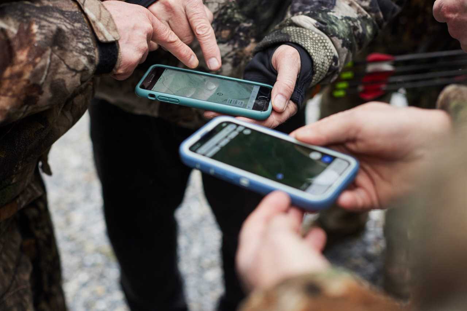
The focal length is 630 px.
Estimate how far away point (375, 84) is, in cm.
87.5
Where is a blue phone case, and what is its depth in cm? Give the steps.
Position in the image: (262, 185)
Edge pixels: (179, 149), (343, 189)
Size in the image = sqrt((343 - 179)^2 + (189 - 149)^2) = 169 px
Actual size ≈ 13.9 cm
Depth = focal length * actual size / size in the image = 630 * 13.9 / 169 = 51.8 cm
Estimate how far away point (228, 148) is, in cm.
54.4
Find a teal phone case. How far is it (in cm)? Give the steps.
Position in the image: (203, 103)
Edge pixels: (136, 85), (271, 110)
Size in the image = sqrt((271 - 136)^2 + (110 - 85)^2) = 137 px
Actual size ≈ 13.7 cm
Depth = focal length * actual size / size in the image = 630 * 13.7 / 137 = 63.0 cm
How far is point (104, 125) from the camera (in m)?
0.760
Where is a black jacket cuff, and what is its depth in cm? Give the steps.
Position in the image: (270, 73)
Edge pixels: (249, 62), (311, 79)
Size in the image = sqrt((311 - 249)^2 + (79 - 62)^2) = 64 px
Actual size ≈ 6.8 cm
Depth = focal length * actual size / size in the image = 630 * 6.8 / 64 = 66.9 cm
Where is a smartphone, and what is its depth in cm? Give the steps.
Position in the image: (269, 161)
Edge pixels: (185, 140), (349, 182)
Size in the image = sqrt((349 - 185)^2 + (182 - 140)^2) = 169 px
Actual size ≈ 14.3 cm
Depth = focal length * actual size / size in the image = 630 * 14.3 / 169 = 53.3 cm
